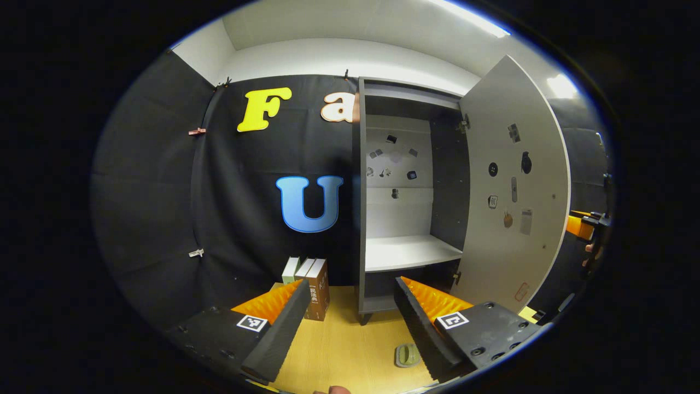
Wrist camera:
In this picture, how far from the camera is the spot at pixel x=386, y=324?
499 mm
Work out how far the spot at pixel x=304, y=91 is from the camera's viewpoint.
767 mm
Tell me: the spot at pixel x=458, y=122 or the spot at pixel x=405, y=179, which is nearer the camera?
the spot at pixel x=458, y=122
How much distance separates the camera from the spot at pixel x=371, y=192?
740 mm
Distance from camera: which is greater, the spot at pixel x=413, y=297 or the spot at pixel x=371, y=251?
the spot at pixel x=371, y=251
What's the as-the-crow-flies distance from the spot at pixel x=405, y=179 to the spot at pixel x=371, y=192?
176 mm
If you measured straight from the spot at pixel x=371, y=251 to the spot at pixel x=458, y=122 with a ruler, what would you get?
636 mm
